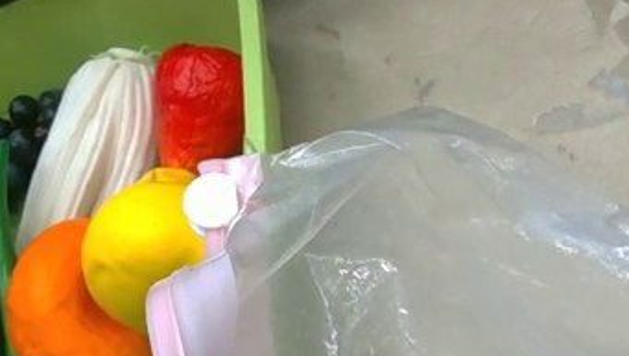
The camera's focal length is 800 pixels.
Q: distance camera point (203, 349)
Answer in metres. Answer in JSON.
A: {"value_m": 0.132}
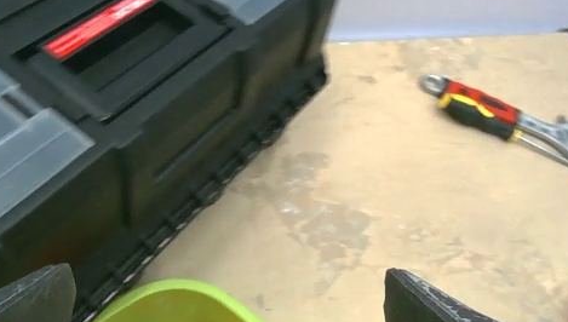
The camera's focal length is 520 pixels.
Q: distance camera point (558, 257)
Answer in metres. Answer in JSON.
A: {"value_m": 0.594}
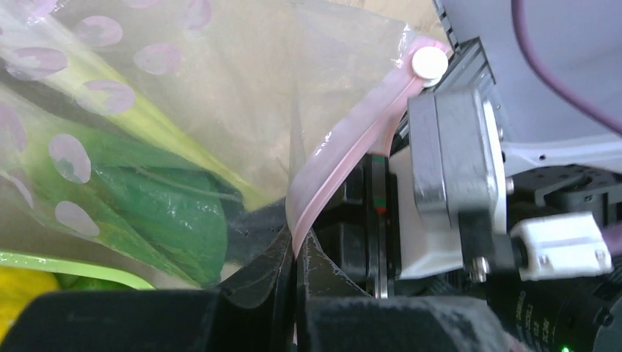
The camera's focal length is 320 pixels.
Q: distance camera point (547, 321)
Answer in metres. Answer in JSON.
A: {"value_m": 0.133}
